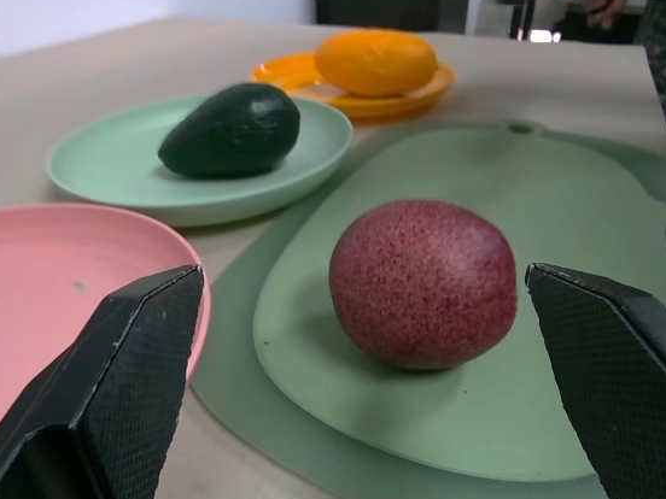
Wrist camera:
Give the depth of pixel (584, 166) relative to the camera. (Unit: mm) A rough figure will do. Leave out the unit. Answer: 299
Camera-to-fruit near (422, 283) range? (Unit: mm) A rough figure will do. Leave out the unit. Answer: 143
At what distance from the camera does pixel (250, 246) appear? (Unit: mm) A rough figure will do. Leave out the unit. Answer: 230
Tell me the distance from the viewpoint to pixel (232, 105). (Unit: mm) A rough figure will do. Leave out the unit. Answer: 277
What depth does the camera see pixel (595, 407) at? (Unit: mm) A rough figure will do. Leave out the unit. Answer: 79
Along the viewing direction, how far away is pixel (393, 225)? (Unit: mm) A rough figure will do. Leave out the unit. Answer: 150
